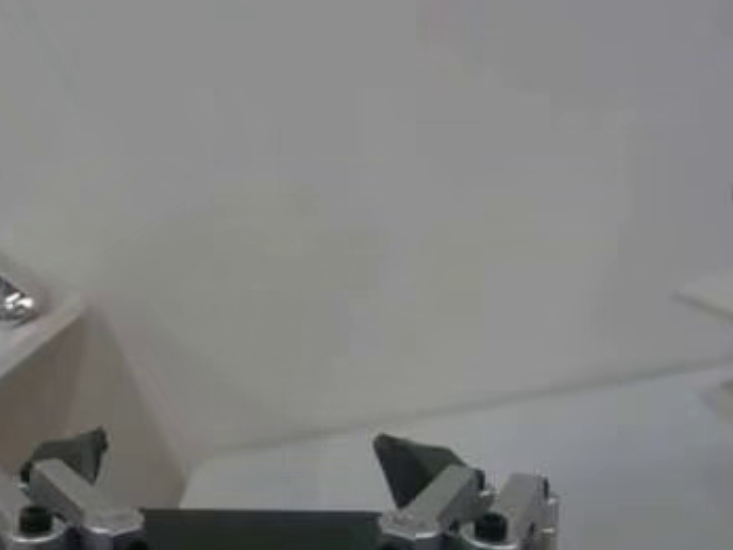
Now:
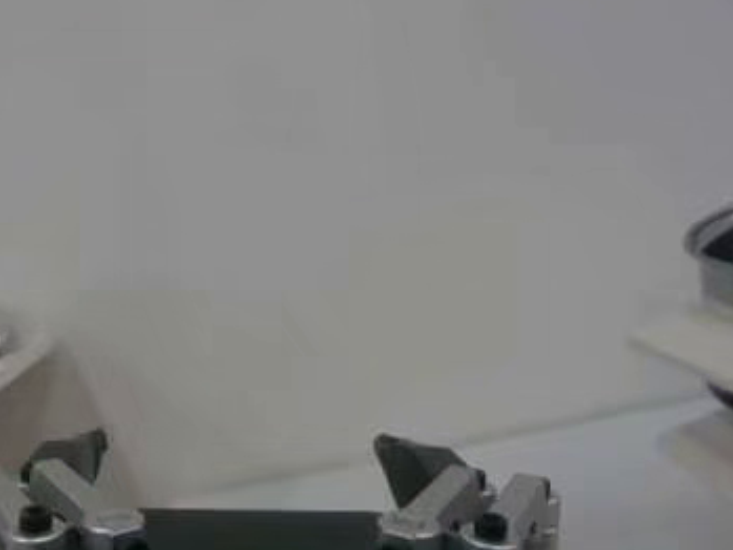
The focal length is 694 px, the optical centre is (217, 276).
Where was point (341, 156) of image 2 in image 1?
[373, 114]
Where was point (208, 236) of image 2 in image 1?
[239, 197]
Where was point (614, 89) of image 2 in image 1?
[657, 41]
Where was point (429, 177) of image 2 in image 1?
[463, 135]
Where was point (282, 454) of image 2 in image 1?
[313, 414]
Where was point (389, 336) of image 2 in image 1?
[421, 297]
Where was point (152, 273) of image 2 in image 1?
[182, 235]
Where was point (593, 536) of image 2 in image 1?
[629, 493]
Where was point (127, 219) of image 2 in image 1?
[157, 181]
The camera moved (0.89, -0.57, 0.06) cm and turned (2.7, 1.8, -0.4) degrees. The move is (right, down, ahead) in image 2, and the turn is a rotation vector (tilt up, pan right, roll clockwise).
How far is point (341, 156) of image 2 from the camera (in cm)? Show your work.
Same point in image 1: (373, 114)
Lens distortion: small
With the camera's turn undone = (373, 114) rotated by (-2.7, -1.8, 0.4) degrees = (350, 150)
Parallax in x = 350 - 341 = 9 px, too small to triangulate
Estimated depth ≈ 67.0 cm
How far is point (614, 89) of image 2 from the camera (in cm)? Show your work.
Same point in image 1: (657, 41)
Lens distortion: small
With the camera's turn undone = (657, 41) rotated by (-2.7, -1.8, 0.4) degrees = (622, 84)
Parallax in x = 622 - 614 = 8 px, too small to triangulate
Estimated depth ≈ 62.4 cm
